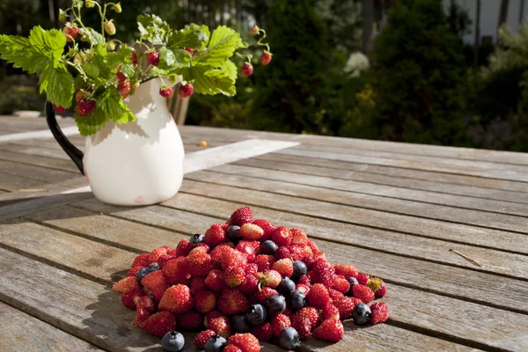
The red wild strawberry at (176, 299) sits fifty-two centimetres from the camera.
In the real scene, the white ceramic pitcher at (132, 152) and the pitcher handle at (62, 137) are separated by seven centimetres, point to point.
Measured point to point, pixel (160, 235) and the red wild strawberry at (176, 299) are fourteen centimetres apart.
Measured from the camera, the farther of pixel (473, 289) and the white ceramic pitcher is the white ceramic pitcher.
Pixel (55, 89) has a depth from the camera of sixty-five centimetres.
The distance from pixel (473, 289) to pixel (219, 55) is twenty-eight centimetres.
